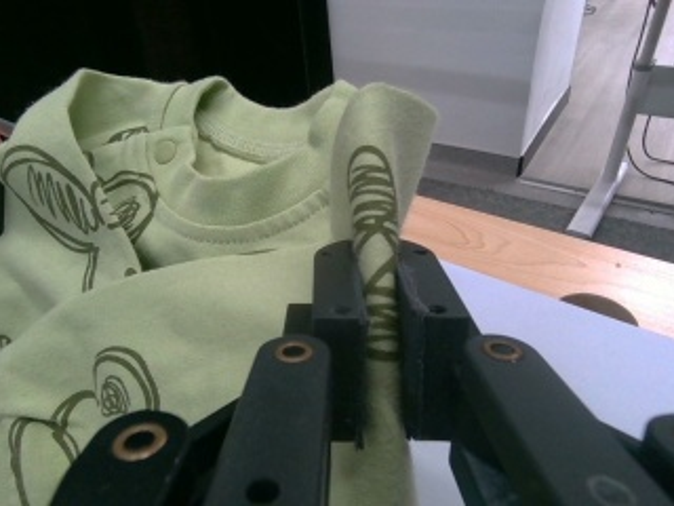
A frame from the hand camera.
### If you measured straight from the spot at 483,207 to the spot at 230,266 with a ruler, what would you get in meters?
Approx. 1.50 meters

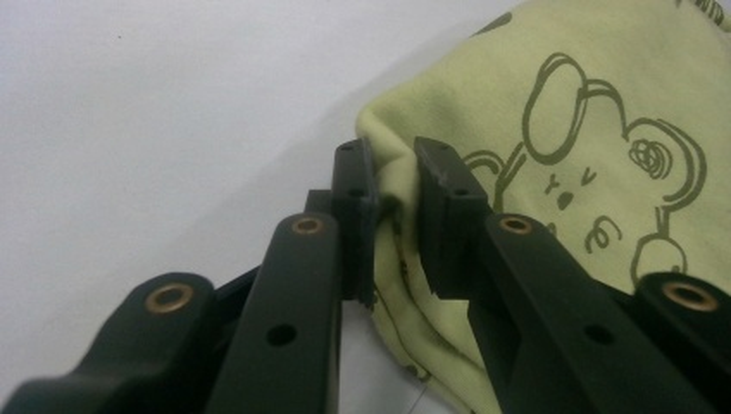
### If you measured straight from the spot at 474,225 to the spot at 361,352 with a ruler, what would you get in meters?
Approx. 0.05 meters

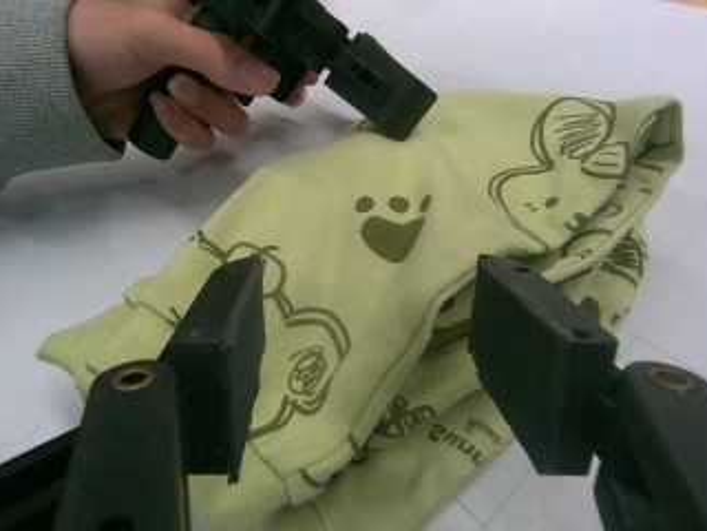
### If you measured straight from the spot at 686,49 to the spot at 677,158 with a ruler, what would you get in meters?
Approx. 0.19 meters

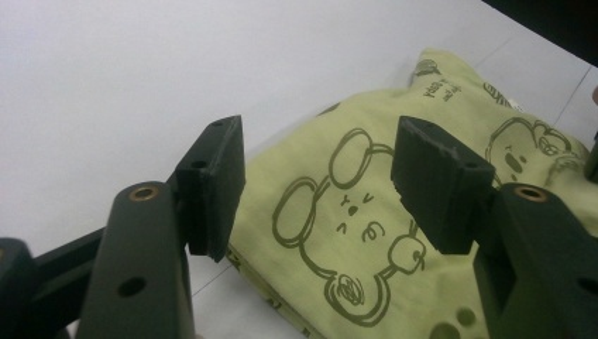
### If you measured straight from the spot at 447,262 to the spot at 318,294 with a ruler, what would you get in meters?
Approx. 0.07 meters

